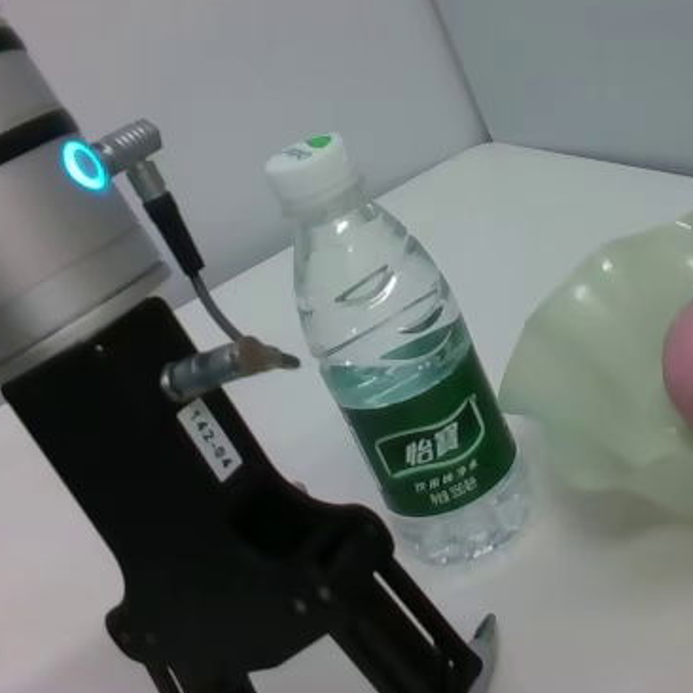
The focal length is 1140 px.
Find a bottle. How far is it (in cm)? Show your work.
Location: (385, 332)
Edges: (299, 144), (488, 551)
Span in the image = sqrt((488 - 299)**2 + (551 - 144)**2) = 449 px
Actual span ~ 17.7 cm
Depth = focal length * actual span / span in the image = 1140 * 17.7 / 449 = 44.9 cm
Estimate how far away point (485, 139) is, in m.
0.943
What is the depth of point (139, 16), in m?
0.808
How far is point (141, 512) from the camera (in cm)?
30.1
